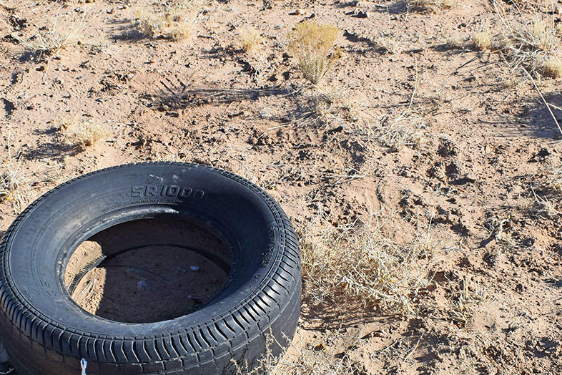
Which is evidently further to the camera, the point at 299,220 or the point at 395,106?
the point at 395,106

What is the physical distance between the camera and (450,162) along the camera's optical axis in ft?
18.7

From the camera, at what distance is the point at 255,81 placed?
6.51m

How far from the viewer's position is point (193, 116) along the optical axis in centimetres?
610

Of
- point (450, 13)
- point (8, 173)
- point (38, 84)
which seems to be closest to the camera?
point (8, 173)

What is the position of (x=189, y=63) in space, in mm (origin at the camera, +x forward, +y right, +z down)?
(6735, -869, -1169)

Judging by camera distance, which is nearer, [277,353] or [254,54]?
[277,353]

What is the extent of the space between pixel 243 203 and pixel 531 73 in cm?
363

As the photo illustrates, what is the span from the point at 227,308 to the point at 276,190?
1.88 metres

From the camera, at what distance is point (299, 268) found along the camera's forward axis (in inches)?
156

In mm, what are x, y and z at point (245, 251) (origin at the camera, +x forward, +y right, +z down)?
(4158, -211, 377)

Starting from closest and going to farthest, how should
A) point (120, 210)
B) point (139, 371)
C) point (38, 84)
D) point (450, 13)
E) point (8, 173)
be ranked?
point (139, 371) → point (120, 210) → point (8, 173) → point (38, 84) → point (450, 13)

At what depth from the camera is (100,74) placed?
6.53 metres

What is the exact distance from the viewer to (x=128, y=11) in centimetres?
743

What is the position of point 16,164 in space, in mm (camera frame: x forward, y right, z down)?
(5493, -2093, -186)

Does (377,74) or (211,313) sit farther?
(377,74)

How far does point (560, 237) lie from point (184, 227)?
103 inches

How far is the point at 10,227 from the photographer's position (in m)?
4.13

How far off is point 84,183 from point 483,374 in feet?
8.74

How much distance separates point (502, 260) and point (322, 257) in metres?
1.25

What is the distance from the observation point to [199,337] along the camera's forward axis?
3.43m

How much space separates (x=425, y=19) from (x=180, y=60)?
8.28ft

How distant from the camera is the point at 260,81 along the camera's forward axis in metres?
6.50
